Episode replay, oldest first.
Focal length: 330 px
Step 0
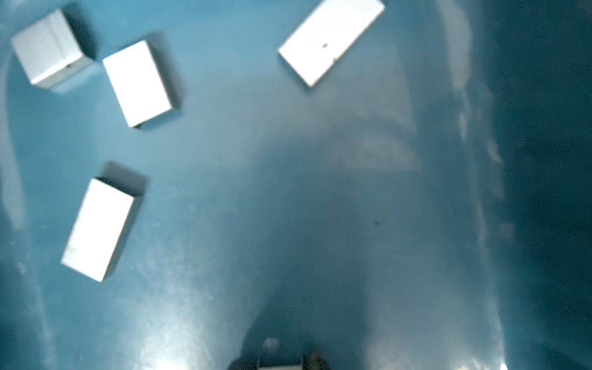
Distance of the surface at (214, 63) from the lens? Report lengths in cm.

About 8.8 centimetres

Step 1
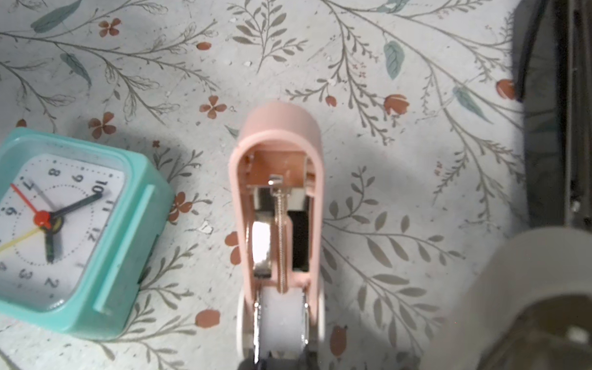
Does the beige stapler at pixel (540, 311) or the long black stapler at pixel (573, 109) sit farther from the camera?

The long black stapler

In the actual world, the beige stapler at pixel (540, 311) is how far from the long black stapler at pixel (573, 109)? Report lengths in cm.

About 9.6 centimetres

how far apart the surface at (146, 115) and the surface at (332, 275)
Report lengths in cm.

About 11.3 centimetres

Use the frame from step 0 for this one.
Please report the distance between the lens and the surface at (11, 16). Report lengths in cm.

About 8.3 centimetres

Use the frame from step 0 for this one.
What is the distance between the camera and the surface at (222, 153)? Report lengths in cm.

About 9.0 centimetres

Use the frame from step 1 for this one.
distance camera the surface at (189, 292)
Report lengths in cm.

About 12.6 centimetres

